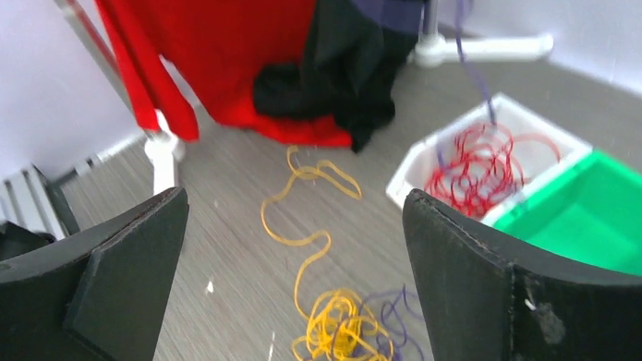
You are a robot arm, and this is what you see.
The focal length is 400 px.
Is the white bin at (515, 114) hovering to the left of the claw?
Nope.

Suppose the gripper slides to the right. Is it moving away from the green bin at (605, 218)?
Nope.

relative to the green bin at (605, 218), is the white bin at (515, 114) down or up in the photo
up

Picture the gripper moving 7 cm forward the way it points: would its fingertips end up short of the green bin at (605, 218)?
Yep.

